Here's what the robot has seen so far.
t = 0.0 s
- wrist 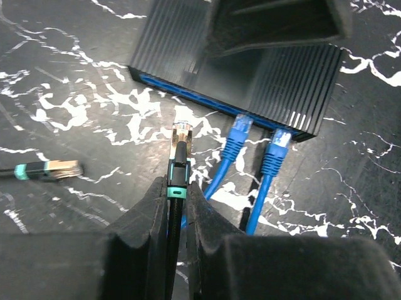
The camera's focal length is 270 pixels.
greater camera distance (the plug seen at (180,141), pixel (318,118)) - pixel (318,118)
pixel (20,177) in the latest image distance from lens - 193 mm
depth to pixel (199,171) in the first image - 206 mm
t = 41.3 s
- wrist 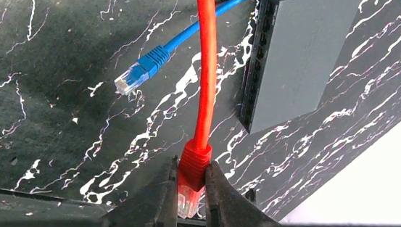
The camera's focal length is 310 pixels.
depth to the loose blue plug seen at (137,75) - 215 mm
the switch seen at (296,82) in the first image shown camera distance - 189 mm
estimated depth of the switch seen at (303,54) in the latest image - 309 mm
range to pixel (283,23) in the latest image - 268 mm
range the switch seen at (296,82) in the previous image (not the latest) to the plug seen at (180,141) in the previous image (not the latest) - 97 mm
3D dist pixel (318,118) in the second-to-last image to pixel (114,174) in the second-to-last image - 151 mm
